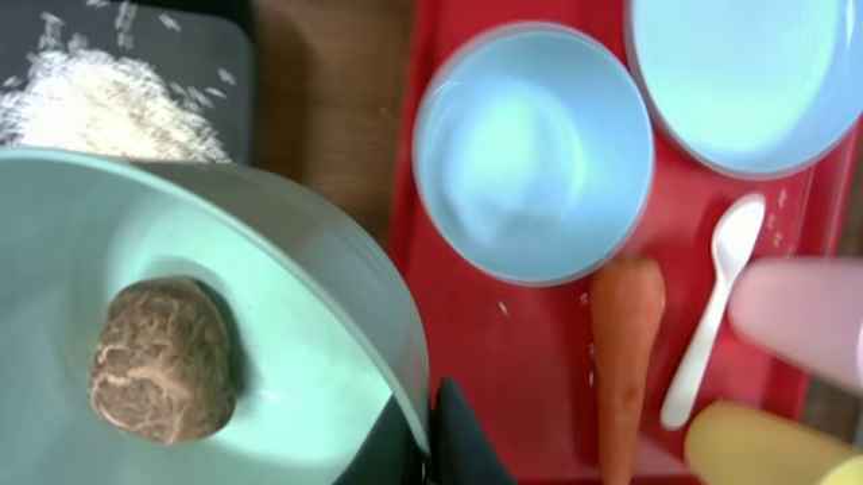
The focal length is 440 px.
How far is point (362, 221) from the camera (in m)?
0.237
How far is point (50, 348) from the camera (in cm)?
11.2
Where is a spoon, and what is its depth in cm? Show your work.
Position in the image: (738, 228)
Edge pixels: (667, 427), (749, 195)
Size in pixels = sqrt((749 - 667)**2 + (427 - 195)**2) = 246 px
True size ~ 15.9 cm
Distance from the camera = focal length * true size / size in pixels = 440 * 15.9 / 246 = 28.4 cm
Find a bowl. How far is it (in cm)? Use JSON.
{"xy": [534, 139], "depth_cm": 24.8}
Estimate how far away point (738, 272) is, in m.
0.285
